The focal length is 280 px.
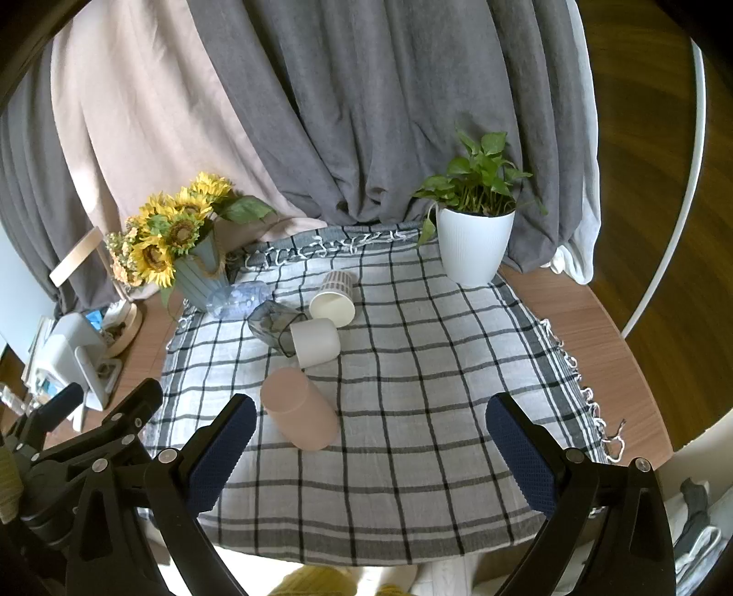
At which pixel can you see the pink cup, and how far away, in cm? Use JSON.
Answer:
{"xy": [300, 409], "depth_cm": 27.2}

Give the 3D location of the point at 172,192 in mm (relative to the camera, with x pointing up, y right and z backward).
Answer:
(276, -447, -480)

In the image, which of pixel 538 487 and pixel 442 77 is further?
pixel 442 77

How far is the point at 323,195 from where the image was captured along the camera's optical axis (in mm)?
556

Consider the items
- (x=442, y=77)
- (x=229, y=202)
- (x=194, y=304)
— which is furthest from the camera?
(x=194, y=304)

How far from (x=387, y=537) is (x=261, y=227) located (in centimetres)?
66.1

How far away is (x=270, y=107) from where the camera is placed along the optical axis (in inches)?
14.93

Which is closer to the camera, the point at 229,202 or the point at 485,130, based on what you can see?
the point at 485,130

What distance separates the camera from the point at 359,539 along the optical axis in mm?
247

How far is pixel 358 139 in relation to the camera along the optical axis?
0.495 metres

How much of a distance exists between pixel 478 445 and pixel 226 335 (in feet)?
1.545

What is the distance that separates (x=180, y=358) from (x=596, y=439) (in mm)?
724

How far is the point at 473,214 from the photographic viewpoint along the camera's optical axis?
395 mm

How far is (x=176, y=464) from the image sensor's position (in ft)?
0.201

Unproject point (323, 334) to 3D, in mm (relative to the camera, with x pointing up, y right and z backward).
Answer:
(-28, -67, -397)

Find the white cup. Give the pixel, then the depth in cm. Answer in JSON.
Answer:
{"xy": [315, 342], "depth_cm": 39.1}

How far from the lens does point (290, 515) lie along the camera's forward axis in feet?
0.890

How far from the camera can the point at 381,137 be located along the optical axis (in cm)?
42.3

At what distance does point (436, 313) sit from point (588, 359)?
0.929ft
